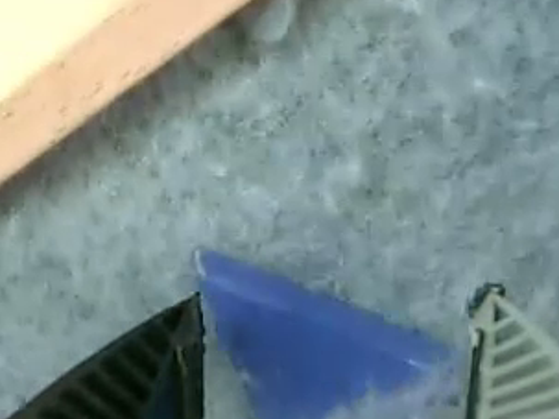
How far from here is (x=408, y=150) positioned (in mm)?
127

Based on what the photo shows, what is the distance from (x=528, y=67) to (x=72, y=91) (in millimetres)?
66

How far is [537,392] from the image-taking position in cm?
10.2

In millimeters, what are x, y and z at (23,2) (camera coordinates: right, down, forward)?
(-37, -30, 118)

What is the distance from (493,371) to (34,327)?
7.6 cm

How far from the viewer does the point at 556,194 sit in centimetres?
12.9

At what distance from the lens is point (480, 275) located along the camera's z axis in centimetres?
13.5

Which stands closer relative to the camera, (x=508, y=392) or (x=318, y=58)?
(x=508, y=392)

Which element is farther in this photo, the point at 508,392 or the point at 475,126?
the point at 475,126

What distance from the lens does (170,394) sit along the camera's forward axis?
113 mm

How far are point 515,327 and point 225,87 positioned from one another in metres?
0.05

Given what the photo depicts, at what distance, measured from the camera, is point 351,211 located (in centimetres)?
13.1

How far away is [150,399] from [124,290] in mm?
34

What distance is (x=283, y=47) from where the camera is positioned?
0.12 meters

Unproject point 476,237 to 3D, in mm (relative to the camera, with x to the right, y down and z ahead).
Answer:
(31, 4, 132)

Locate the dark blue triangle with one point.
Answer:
[340, 395]

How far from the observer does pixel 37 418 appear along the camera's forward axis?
98 millimetres

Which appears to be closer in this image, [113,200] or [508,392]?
[508,392]
